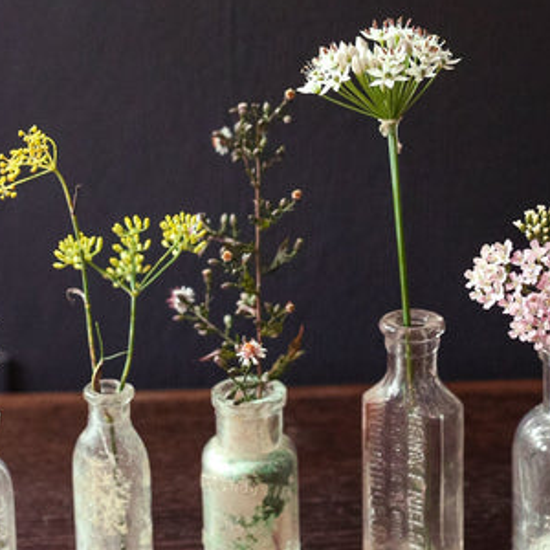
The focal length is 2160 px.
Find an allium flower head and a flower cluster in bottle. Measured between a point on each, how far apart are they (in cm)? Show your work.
Allium flower head: at (378, 70), depth ≈ 78.5 cm
Flower cluster in bottle: at (244, 259), depth ≈ 81.5 cm
Difference across the image ≈ 8.7 cm
Depth difference = 81.5 − 78.5 = 3.0 cm
Distance = √(difference across the image² + depth difference²) = √(8.7² + 3.0²) = 9.2 cm
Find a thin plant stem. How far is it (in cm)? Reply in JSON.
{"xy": [400, 242], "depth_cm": 79.4}
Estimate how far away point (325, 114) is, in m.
0.982
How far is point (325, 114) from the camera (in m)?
0.982
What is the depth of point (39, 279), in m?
0.993
